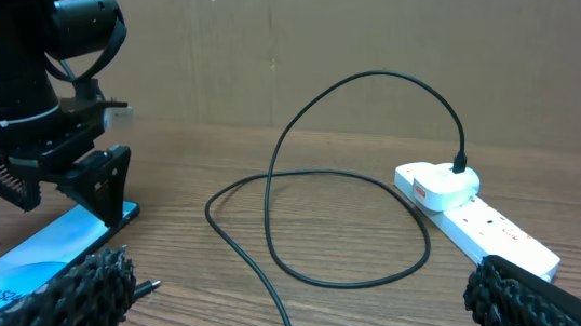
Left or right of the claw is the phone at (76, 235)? Left
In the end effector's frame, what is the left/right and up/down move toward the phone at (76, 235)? 0.248 m to the left, 0.171 m down
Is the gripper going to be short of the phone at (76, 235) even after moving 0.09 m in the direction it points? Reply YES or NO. YES
